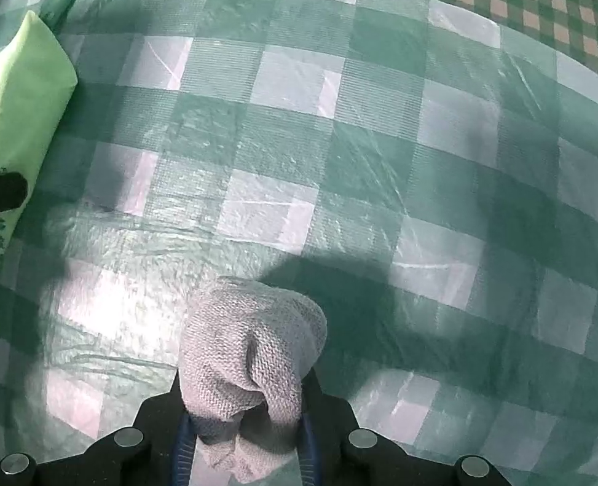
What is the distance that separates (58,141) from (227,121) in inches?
3.55

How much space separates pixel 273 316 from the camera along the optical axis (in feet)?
0.302

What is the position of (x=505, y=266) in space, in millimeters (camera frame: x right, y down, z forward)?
(85, 8, 138)

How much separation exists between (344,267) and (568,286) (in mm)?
102

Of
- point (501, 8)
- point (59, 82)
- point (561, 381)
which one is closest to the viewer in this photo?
point (561, 381)

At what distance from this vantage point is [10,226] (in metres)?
0.154

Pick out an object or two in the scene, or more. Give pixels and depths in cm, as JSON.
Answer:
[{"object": "rolled grey knitted sock", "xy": [250, 360], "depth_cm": 8.5}]

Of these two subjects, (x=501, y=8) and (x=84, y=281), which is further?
(x=501, y=8)

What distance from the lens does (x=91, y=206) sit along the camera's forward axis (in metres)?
0.155

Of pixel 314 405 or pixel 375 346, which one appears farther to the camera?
pixel 375 346

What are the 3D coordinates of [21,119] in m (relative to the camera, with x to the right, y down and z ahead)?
(-0.146, -0.072, 0.157)

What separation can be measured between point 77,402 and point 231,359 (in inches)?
5.03

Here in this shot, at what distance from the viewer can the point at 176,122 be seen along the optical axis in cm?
15.2

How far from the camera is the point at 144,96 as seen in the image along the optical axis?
15.4 centimetres

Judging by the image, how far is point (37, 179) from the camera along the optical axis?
0.520ft

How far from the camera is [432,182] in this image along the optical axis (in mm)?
142

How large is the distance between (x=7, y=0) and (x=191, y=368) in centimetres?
28.3

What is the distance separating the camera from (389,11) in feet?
0.474
